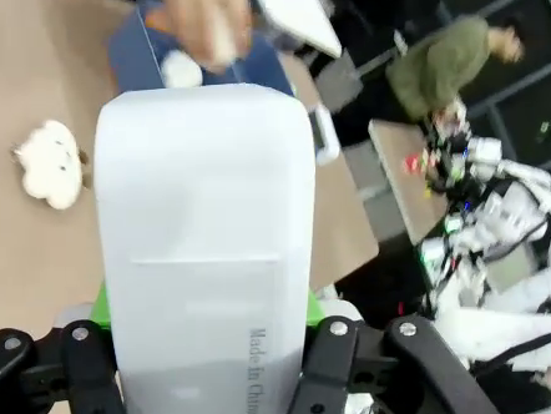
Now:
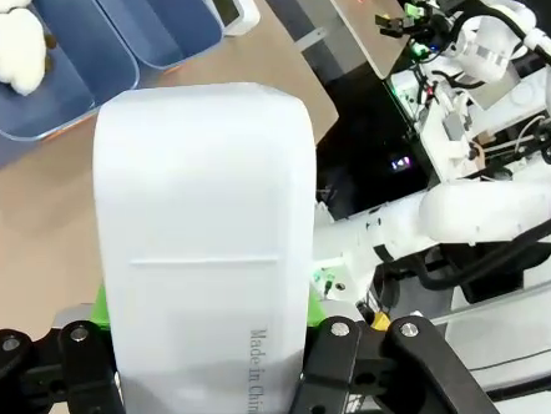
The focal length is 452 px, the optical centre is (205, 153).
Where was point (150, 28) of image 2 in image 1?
hidden
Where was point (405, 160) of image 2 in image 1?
hidden
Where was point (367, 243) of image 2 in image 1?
hidden
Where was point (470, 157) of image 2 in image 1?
hidden
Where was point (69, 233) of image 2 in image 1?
hidden
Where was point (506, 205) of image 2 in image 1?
[504, 327]
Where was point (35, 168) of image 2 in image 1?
hidden
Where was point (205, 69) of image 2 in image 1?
hidden
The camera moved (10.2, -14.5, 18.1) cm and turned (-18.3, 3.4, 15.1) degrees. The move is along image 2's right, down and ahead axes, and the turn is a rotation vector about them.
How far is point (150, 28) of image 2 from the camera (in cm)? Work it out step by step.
Match in image 1: hidden, so can't triangulate
Estimated depth ≈ 67.7 cm
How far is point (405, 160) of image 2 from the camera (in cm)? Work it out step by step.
Match in image 1: hidden, so can't triangulate
Estimated depth ≈ 255.0 cm
